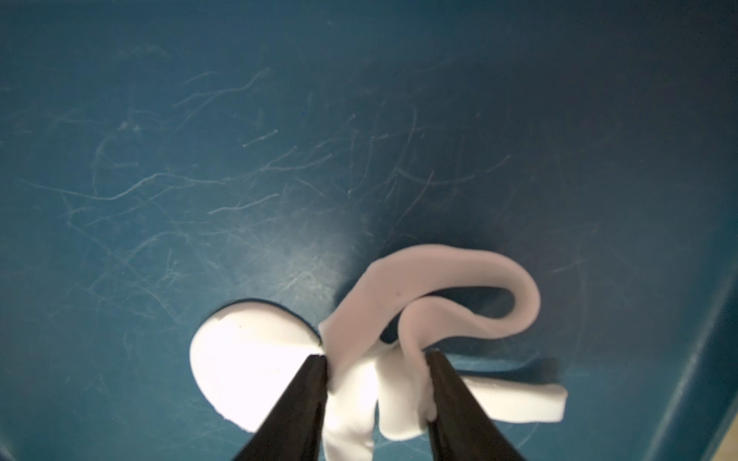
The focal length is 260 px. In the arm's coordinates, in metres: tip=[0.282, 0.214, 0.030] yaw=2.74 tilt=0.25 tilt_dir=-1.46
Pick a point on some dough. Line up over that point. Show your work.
Dough: pixel (431, 287)
Going straight down, the gripper lands at: (373, 368)
Offset right in the image ≈ 0.020 m
Offset up in the image ≈ 0.030 m
Image right, in the arm's axes = (cos(yaw), sin(yaw)) = (cos(2.74), sin(2.74)) = (-0.920, 0.391)
Image up, in the arm's axes = (-sin(yaw), cos(yaw)) = (-0.391, -0.920)
Move = offset right × image right + offset up × image up = 0.020 × (-0.920, 0.391) + 0.030 × (-0.391, -0.920) = (-0.030, -0.020) m
New position = tip + move = (0.282, 0.214) + (-0.030, -0.020) = (0.252, 0.194) m
Length of the move = √((-0.030)² + (-0.020)²) = 0.036 m
Already lined up (within 0.02 m)? 0.036 ≥ 0.02, so no
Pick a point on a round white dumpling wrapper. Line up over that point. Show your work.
Round white dumpling wrapper: pixel (243, 359)
Going straight down, the gripper lands at: (373, 368)
Offset right in the image ≈ -0.058 m
Offset up in the image ≈ -0.008 m (as if seen from straight overhead; perspective puts the point's pixel above the landing spot)
Image right, in the arm's axes = (cos(yaw), sin(yaw)) = (cos(2.74), sin(2.74)) = (-0.920, 0.391)
Image up, in the arm's axes = (-sin(yaw), cos(yaw)) = (-0.391, -0.920)
Move = offset right × image right + offset up × image up = -0.058 × (-0.920, 0.391) + (-0.008) × (-0.391, -0.920) = (0.056, -0.015) m
New position = tip + move = (0.282, 0.214) + (0.056, -0.015) = (0.338, 0.199) m
Length of the move = √(0.056² + (-0.015)²) = 0.058 m
Already lined up (within 0.02 m)? 0.058 ≥ 0.02, so no
